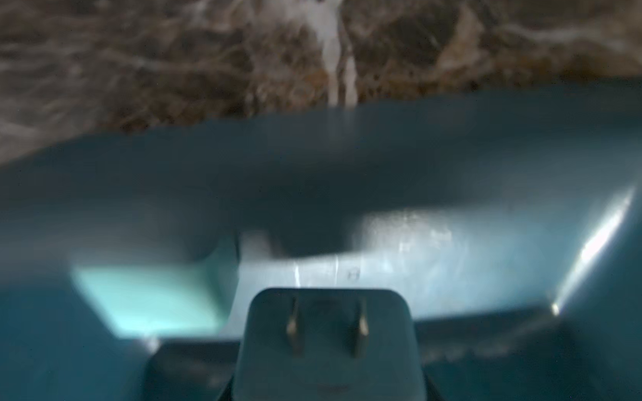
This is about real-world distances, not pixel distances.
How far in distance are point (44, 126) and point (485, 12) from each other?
0.13 m

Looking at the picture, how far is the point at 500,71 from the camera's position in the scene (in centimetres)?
7.7

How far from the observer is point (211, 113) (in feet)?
0.26

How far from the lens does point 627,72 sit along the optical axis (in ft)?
0.26

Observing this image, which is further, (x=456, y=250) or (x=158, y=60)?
(x=456, y=250)

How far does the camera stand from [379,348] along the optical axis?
6.2cm

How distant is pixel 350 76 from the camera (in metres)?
0.08

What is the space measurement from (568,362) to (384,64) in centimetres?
15.3

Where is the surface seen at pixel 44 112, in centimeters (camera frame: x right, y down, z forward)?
(-8.2, -2.4, 7.8)

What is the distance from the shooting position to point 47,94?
0.07 metres

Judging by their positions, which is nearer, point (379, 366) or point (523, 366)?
point (379, 366)

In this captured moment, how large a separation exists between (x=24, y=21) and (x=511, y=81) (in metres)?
0.13

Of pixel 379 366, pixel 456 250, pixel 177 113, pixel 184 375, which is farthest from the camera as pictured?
pixel 184 375

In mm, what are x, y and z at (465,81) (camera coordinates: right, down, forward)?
(44, -34, 78)

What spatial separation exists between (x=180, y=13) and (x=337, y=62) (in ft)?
0.14

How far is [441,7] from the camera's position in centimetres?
6.8

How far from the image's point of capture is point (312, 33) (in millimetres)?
70

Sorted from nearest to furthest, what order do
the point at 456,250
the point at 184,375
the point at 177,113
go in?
the point at 177,113
the point at 456,250
the point at 184,375

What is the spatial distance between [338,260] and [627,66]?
0.11 m

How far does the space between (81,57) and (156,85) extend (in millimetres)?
19

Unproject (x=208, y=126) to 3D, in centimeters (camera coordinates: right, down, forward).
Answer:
(-3.5, -2.2, 8.2)

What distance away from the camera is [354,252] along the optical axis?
0.362 feet

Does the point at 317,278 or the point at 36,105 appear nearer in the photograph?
the point at 36,105
